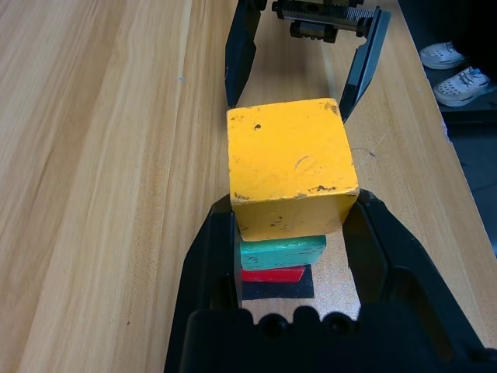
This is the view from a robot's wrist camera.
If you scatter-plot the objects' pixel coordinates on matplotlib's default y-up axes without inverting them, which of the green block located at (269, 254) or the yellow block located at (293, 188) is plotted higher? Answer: the green block
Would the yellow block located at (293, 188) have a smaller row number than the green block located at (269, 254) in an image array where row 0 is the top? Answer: yes
